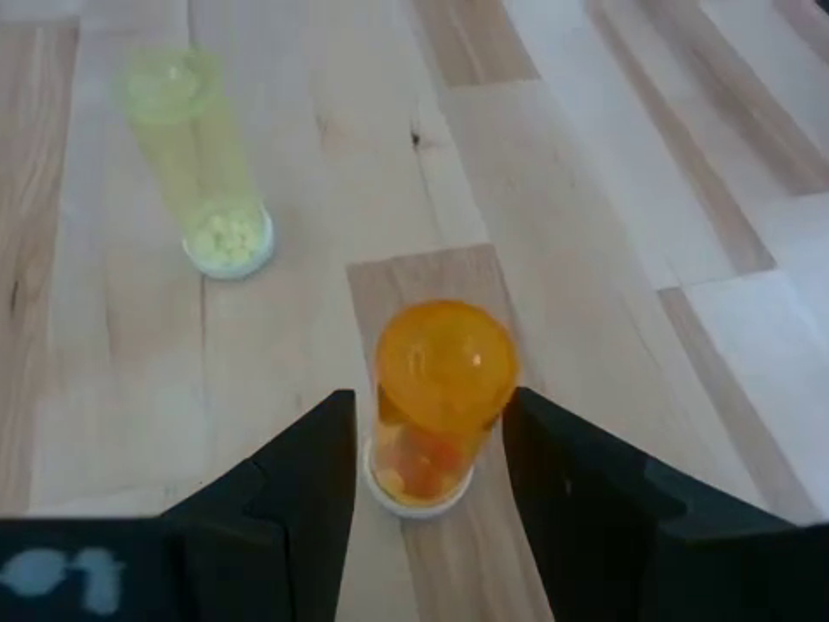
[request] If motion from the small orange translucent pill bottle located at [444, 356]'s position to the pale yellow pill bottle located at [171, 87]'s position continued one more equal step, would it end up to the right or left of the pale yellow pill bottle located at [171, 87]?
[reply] left
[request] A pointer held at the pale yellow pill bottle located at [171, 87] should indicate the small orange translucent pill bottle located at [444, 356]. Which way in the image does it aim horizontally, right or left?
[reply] right
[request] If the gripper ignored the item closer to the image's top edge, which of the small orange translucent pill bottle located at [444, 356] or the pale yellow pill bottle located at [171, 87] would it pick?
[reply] the small orange translucent pill bottle
